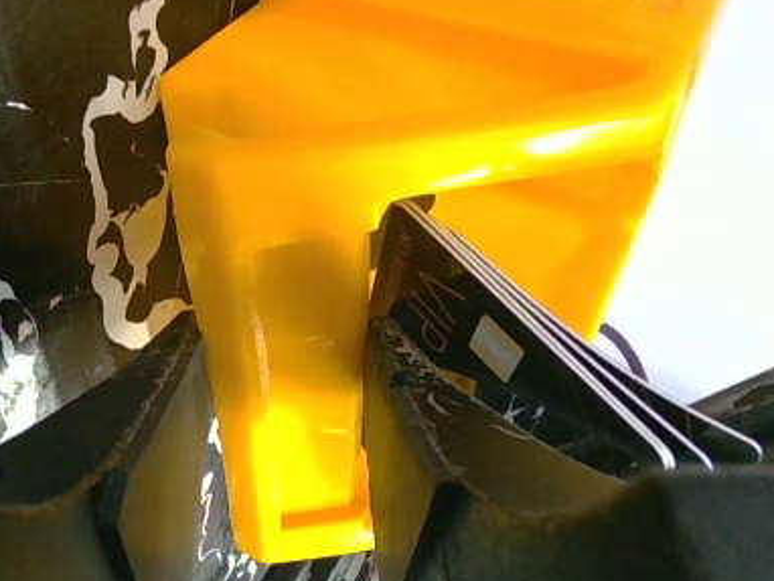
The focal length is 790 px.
How far must the arm move sideways so the gripper is aligned with the cards located at (x=533, y=359), in inches? Just the number. Use signs: + is left.
Answer: -1.5
